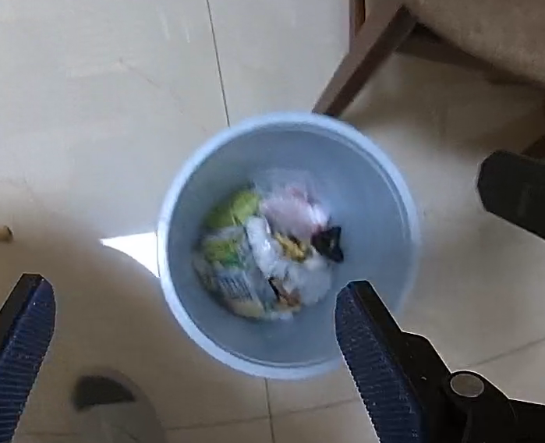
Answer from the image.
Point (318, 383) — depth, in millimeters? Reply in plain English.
In this image, the depth of point (318, 383) is roughly 718 mm.
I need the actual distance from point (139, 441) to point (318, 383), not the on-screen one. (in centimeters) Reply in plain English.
Point (139, 441) and point (318, 383) sit about 27.0 cm from each other.
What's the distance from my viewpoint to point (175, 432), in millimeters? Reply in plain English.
The range from the camera to point (175, 432) is 687 mm.
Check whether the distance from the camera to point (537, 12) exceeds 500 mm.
No
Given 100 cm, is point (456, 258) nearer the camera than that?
Yes
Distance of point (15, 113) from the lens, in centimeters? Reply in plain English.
From where the picture was taken, point (15, 113) is about 70.1 cm away.
